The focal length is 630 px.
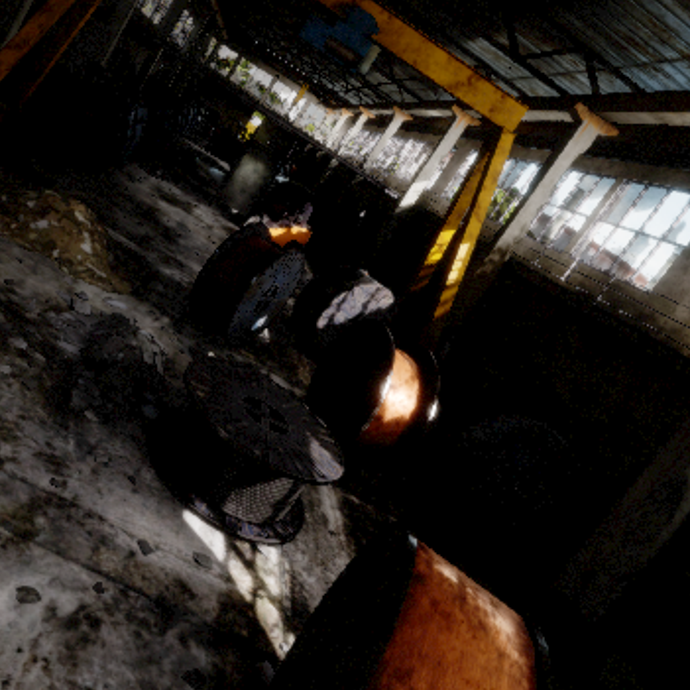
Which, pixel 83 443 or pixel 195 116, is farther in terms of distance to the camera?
pixel 195 116

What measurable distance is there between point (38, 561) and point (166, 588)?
1.10m

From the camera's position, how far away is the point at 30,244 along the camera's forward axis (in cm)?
935

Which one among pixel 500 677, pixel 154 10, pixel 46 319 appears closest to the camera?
pixel 500 677

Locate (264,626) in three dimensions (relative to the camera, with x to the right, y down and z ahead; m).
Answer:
(-0.74, 2.40, 5.79)

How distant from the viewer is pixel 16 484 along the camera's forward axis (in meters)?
5.20

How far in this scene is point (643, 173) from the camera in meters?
17.3

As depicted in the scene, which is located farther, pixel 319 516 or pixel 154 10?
pixel 154 10

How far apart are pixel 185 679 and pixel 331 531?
3.24 metres

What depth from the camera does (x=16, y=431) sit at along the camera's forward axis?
5.72 meters

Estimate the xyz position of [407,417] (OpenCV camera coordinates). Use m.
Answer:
(0.82, 0.96, 9.16)

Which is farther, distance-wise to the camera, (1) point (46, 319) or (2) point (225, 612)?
(1) point (46, 319)

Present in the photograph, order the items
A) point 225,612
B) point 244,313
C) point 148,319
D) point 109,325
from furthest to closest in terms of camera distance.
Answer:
1. point 244,313
2. point 148,319
3. point 109,325
4. point 225,612

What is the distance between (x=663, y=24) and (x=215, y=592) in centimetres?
1365

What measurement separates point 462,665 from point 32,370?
5314 millimetres

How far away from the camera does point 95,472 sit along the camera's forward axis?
597 cm

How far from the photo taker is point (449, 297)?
14.6 metres

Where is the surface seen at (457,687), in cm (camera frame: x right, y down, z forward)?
(50, 160, 332)

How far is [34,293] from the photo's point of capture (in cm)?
813

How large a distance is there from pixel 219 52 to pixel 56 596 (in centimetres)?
6600

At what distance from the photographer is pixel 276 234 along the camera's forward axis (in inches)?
865

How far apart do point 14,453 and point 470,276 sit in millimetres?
12241

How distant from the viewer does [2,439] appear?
217 inches
